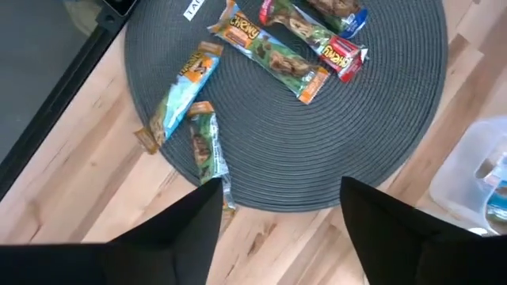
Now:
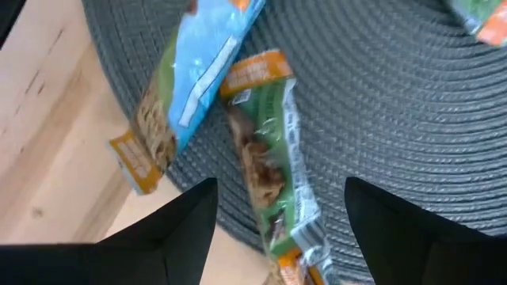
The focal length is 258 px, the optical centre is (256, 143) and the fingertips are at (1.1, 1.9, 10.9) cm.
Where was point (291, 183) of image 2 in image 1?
[213, 155]
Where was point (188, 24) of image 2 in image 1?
[174, 88]
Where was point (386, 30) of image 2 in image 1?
[259, 93]
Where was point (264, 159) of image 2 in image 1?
[202, 144]
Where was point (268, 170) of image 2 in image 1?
[203, 149]
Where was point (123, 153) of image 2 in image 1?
[140, 138]
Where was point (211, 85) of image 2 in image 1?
[182, 112]
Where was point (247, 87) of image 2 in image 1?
[197, 113]
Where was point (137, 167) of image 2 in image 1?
[147, 144]
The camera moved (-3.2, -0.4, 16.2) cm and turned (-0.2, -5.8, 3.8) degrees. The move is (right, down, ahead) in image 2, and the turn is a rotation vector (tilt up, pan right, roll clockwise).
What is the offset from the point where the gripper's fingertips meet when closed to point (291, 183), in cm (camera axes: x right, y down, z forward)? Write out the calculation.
In image 1: (213, 155)
Lens distortion: small
With the camera's turn undone = (213, 155) rotated by (0.2, 5.8, -3.8) degrees = (240, 156)
Shift in x = 240 − 291 = -51 px
Pixels from centre = 240 − 256 = -16 px
Depth = (focal length × move right − pixels from centre × move ahead) / shift = (258 × (-3.2) − (-16) × 16.2) / (-51) = (-825.6 − (-259.2)) / (-51) = -566.4 / (-51) = 11.1 cm
Right of the camera = (x − centre x) × depth / focal length = (291 − 256) × 11.1 / 258 = 1.5 cm
Down from the camera = (y − centre y) × depth / focal length = (183 − 143) × 11.1 / 258 = 1.7 cm
Offset = (right, down, depth) − fingertips = (1.5, 1.7, 11.1) − (1.1, 1.9, 10.9) = (0.4, -0.2, 0.2) cm
Between the fingers? yes
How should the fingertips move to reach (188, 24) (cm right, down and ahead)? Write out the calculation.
In image 1: (174, 88)
Lens distortion: small
With the camera's turn undone = (174, 88) rotated by (0.2, 5.8, -3.8) degrees = (199, 93)
Shift in y = 93 − 24 = 69 px
Pixels from centre = 93 − 143 = -50 px
Depth = (focal length × move down − pixels from centre × move ahead) / shift = (258 × (-0.4) − (-50) × 16.2) / 69 = (-103.2 − (-810)) / 69 = 706.8 / 69 = 10.2 cm
Right of the camera = (x − centre x) × depth / focal length = (188 − 256) × 10.2 / 258 = -2.7 cm
Down from the camera = (y − centre y) × depth / focal length = (24 − 143) × 10.2 / 258 = -4.7 cm
Offset = (right, down, depth) − fingertips = (-2.7, -4.7, 10.2) − (1.1, 1.9, 10.9) = (-3.8, -6.6, -0.7) cm
Between the fingers? no
